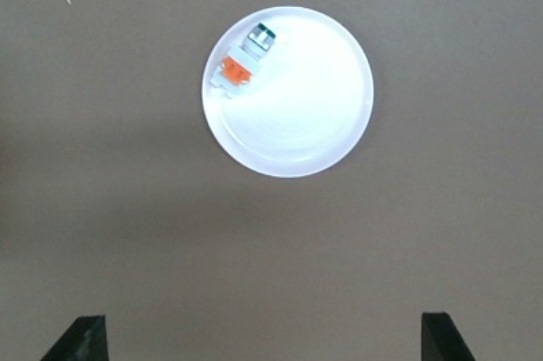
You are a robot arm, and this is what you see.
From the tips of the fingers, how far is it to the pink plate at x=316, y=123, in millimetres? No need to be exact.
434mm

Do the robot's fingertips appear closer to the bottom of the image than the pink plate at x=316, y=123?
yes

